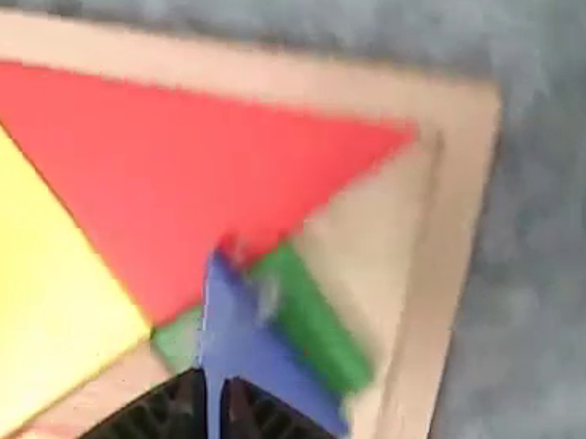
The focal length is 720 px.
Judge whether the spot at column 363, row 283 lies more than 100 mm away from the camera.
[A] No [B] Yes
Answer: [B]
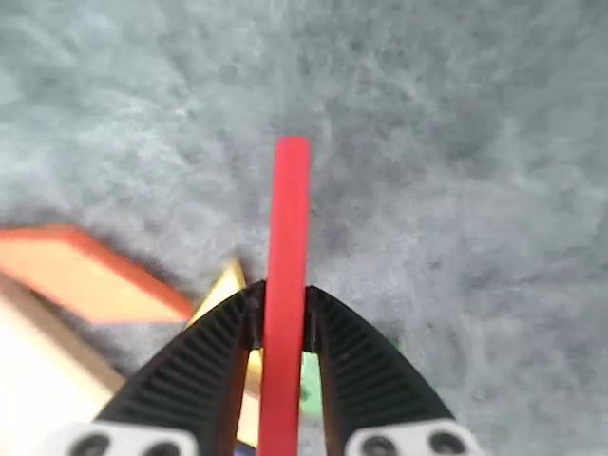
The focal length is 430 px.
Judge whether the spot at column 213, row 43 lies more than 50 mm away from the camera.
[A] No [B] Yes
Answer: [B]
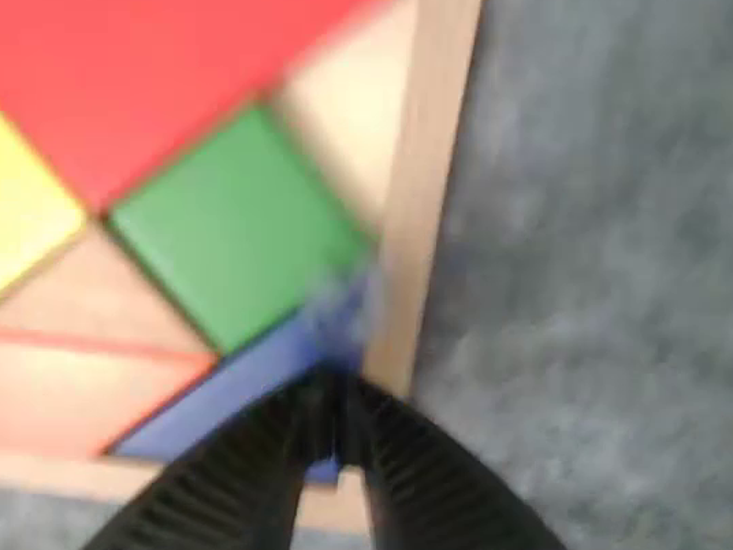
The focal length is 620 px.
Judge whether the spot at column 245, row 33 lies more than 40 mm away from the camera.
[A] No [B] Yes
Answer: [B]
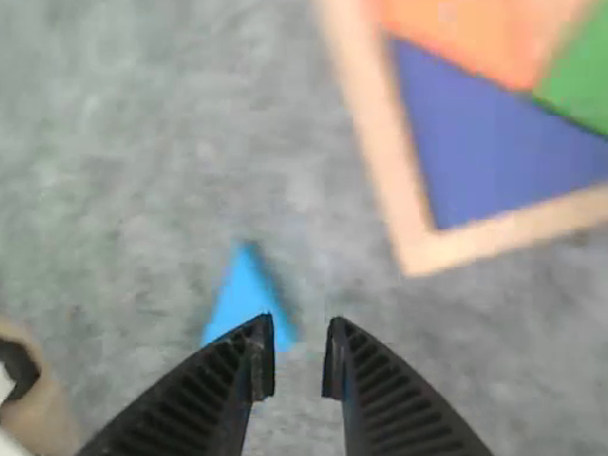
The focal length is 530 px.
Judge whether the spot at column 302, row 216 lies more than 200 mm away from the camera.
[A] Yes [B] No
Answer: [B]
